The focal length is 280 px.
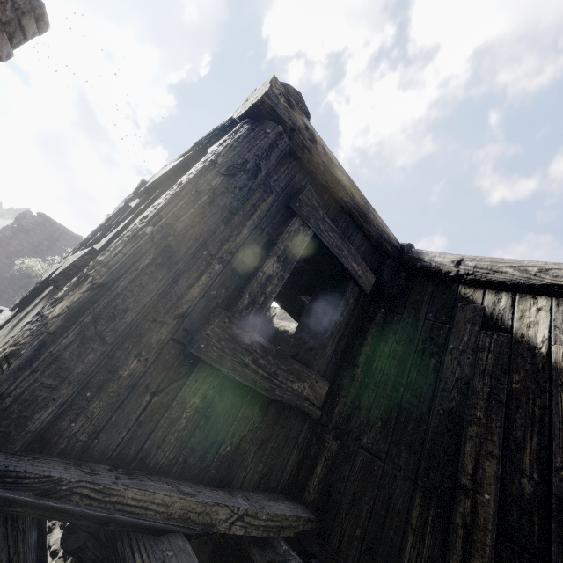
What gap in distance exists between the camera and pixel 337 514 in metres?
2.13

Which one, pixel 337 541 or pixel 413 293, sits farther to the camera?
pixel 413 293

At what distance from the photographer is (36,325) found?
125 cm

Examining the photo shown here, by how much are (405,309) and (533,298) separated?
1.05 meters

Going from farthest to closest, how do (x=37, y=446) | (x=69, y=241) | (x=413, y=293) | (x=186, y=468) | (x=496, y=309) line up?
(x=69, y=241) → (x=413, y=293) → (x=496, y=309) → (x=186, y=468) → (x=37, y=446)

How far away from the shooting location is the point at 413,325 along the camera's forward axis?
2865 mm

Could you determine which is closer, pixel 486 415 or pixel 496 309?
pixel 486 415

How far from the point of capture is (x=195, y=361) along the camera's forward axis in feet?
5.52

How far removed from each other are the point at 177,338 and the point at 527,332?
262 centimetres

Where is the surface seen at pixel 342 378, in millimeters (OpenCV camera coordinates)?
(591, 939, 2721)

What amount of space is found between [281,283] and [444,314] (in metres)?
1.75

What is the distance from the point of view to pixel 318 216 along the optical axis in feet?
7.66

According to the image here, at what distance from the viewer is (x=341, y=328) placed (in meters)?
2.63

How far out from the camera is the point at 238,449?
189 cm

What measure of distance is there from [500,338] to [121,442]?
2.75m

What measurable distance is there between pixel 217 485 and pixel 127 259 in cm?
149

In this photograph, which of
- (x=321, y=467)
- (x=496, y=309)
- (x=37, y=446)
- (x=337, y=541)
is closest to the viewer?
(x=37, y=446)

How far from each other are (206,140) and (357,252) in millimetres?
1973

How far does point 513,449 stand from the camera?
71.9 inches

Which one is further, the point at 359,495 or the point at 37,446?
the point at 359,495

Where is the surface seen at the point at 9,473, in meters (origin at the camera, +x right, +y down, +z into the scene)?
(-0.98, 0.69, 1.01)

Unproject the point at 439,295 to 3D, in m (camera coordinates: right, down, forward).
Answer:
(1.64, 0.14, 2.93)

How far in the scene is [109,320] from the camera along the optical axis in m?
1.32
